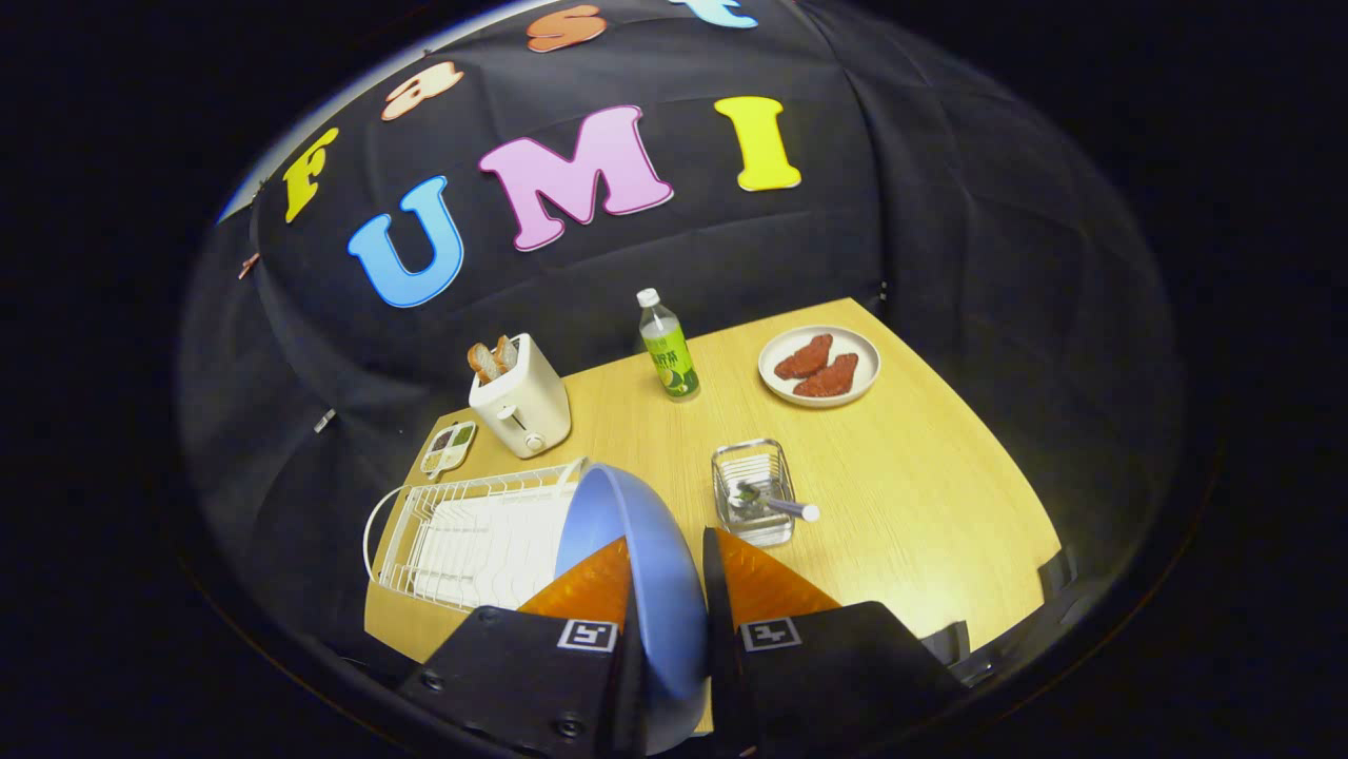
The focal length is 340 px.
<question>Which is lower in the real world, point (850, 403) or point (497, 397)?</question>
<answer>point (850, 403)</answer>
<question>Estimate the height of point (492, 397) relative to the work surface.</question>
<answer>16 cm</answer>
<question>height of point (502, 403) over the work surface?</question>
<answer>14 cm</answer>
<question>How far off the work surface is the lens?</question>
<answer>38 cm</answer>
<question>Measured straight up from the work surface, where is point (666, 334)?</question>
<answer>15 cm</answer>
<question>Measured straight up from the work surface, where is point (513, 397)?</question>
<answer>14 cm</answer>
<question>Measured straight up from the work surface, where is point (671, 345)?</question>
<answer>12 cm</answer>
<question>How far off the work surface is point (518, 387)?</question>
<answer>15 cm</answer>
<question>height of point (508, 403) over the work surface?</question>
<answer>14 cm</answer>
